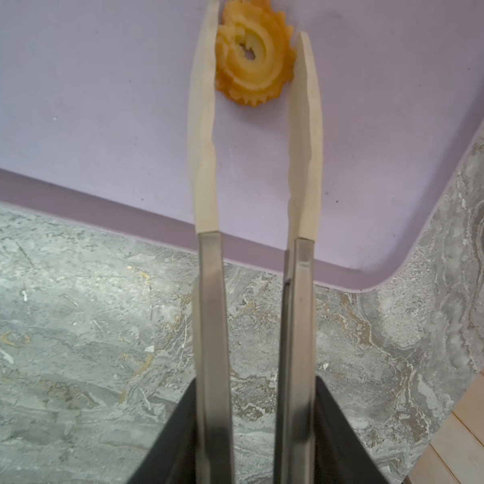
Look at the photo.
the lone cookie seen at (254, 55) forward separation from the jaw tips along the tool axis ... 3.2 in
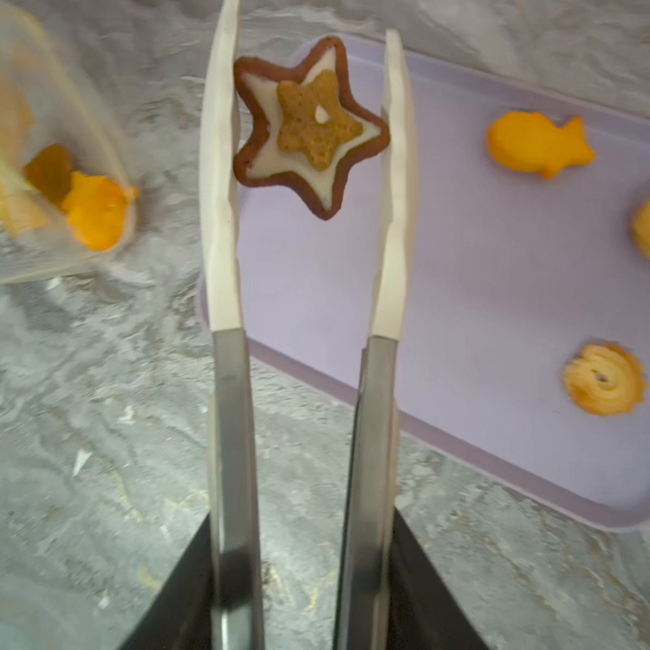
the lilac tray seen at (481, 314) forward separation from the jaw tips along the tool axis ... 6.0 in
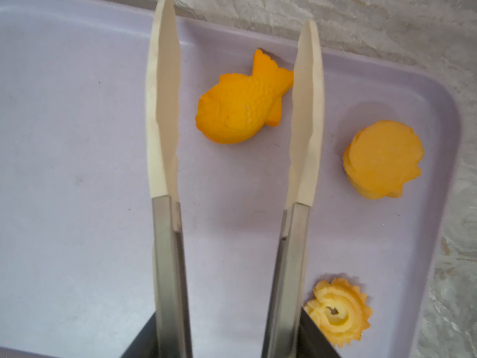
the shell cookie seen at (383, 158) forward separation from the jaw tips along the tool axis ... 2.2 in
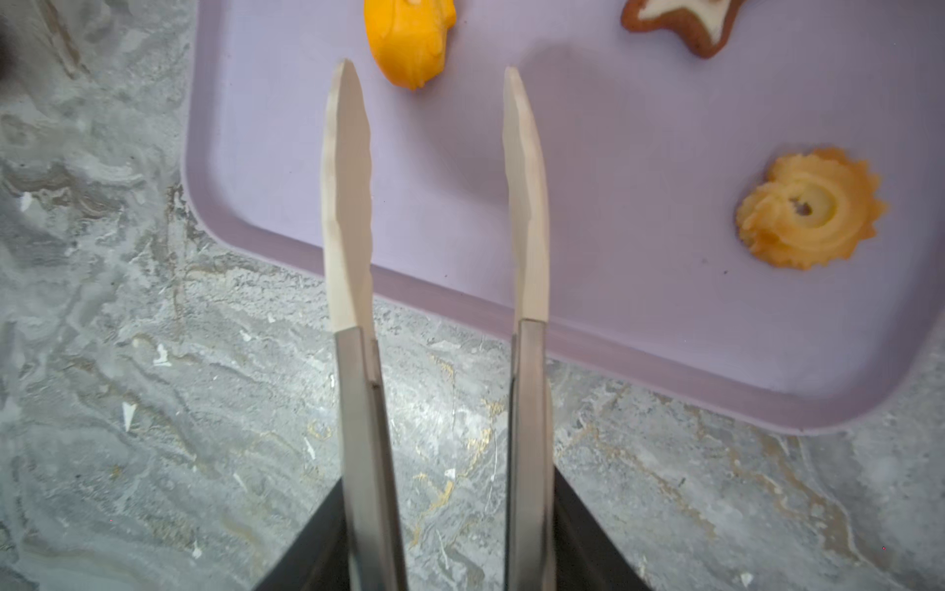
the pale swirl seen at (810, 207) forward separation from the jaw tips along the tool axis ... 2.4 in
